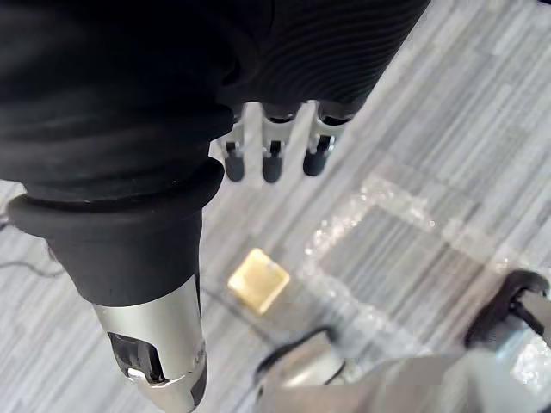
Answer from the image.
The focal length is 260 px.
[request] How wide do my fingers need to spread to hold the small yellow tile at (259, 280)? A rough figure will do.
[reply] 0.10 m
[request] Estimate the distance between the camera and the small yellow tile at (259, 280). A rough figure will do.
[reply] 0.57 m
